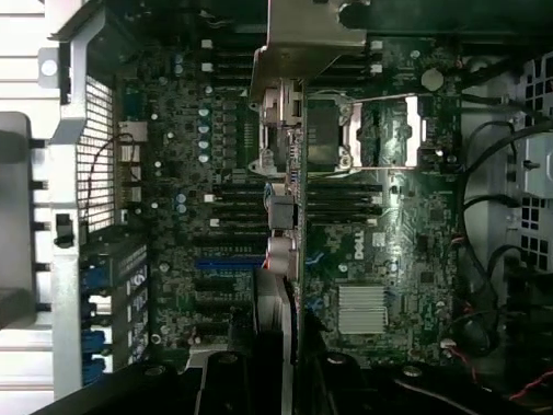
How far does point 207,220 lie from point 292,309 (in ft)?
0.88

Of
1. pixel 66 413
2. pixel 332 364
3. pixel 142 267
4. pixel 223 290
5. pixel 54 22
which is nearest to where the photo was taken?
pixel 66 413

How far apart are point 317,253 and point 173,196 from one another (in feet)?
0.46

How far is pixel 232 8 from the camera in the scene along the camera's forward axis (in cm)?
32.3

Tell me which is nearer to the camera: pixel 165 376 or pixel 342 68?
pixel 165 376

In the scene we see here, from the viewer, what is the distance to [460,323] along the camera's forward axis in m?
0.41

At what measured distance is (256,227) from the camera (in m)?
0.39

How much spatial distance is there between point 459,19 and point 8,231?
444mm

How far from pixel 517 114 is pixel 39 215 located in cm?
46.4

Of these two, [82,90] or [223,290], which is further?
[223,290]

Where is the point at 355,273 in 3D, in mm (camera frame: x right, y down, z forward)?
(72, 60, 404)

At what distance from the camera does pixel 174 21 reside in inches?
13.56

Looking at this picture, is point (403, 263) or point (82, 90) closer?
point (82, 90)

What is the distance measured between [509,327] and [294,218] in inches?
12.15

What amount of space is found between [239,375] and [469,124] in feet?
1.24

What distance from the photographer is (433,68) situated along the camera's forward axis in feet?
1.27

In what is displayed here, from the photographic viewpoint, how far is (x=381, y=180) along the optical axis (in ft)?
1.30

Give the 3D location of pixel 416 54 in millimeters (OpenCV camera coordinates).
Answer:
(126, -138, 390)

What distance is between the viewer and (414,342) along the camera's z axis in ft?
1.36

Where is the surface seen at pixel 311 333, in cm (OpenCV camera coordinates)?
(1.1, 3.8, 13.3)

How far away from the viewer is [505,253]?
0.42 metres

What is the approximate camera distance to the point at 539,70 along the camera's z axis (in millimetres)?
387

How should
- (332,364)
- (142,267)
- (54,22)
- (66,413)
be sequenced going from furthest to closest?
1. (142,267)
2. (54,22)
3. (332,364)
4. (66,413)
